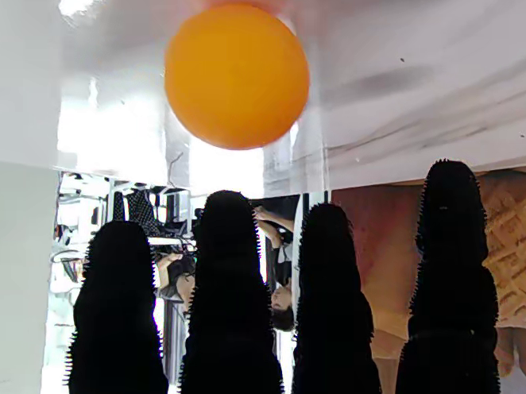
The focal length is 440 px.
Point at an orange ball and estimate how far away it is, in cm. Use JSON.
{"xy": [237, 78], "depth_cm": 10.6}
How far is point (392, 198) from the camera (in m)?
0.58
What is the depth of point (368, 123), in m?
0.23
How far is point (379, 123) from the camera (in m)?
0.23
